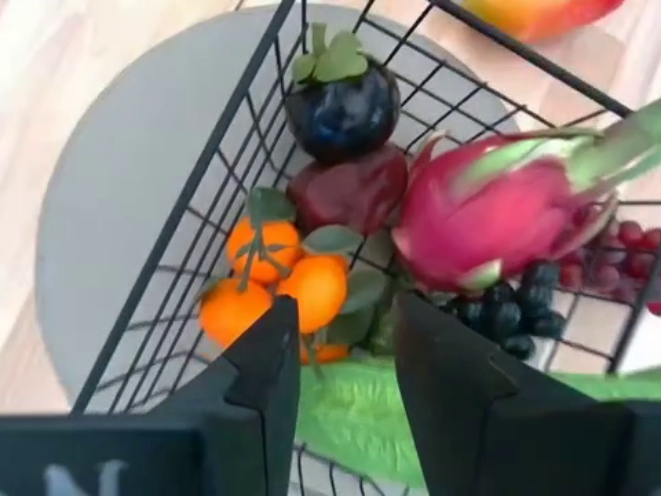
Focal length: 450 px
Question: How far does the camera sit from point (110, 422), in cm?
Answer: 3.3 cm

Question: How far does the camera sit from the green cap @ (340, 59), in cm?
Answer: 22.9 cm

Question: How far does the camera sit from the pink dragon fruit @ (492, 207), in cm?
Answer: 23.9 cm

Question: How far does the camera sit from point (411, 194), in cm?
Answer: 27.3 cm

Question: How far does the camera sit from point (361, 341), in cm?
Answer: 29.1 cm

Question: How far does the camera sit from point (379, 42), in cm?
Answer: 33.6 cm

